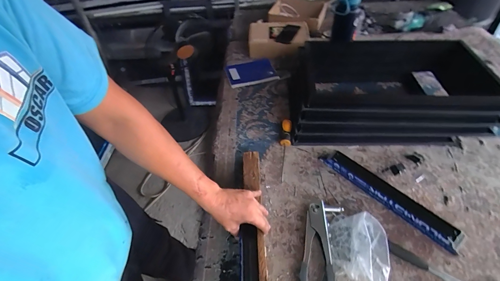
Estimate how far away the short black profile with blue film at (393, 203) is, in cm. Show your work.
Opposite edges: (323, 154), (460, 245)
Physical size across the view ≈ 41.1 cm
Size in pixels = sqrt((460 - 323)^2 + (245 - 154)^2) = 164 px
Focal length ≈ 260 px
Depth = focal length * physical size / size in pixels = 260 * 41.1 / 164 = 65.2 cm
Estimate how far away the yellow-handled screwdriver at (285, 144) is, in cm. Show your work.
Opposite edges: (284, 119), (282, 182)
Physical size across the view ≈ 19.3 cm
Size in pixels = sqrt((284 - 282)^2 + (182 - 119)^2) = 63 px
Depth = focal length * physical size / size in pixels = 260 * 19.3 / 63 = 79.7 cm
